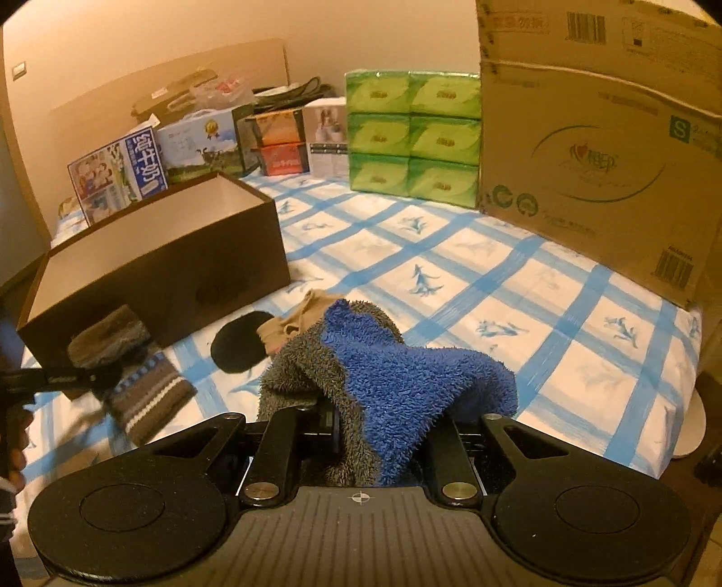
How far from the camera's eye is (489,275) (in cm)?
40.8

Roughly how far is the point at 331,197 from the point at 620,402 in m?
0.59

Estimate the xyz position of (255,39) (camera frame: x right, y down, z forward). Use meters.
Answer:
(-0.582, -1.507, 1.348)

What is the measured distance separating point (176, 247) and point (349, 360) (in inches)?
11.50

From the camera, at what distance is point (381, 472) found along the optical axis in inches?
3.00

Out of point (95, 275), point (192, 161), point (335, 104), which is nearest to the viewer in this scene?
point (95, 275)

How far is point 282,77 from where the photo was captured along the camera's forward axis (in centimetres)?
157.7

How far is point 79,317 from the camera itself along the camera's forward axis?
26.5cm

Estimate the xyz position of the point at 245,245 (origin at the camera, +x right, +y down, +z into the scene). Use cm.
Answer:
(-13.0, -7.6, 36.3)

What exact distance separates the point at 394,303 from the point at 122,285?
30.3 cm

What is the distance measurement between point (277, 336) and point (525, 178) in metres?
0.43

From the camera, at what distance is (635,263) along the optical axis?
1.167ft

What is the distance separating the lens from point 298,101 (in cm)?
127.8

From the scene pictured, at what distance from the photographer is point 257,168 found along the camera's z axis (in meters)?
0.90

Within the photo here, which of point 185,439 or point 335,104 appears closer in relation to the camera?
point 185,439

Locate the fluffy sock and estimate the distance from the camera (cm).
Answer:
(397, 375), 9.4 cm

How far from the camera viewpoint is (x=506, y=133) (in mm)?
435

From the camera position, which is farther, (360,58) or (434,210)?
(360,58)

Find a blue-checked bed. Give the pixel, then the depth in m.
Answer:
(496,280), 0.401 m
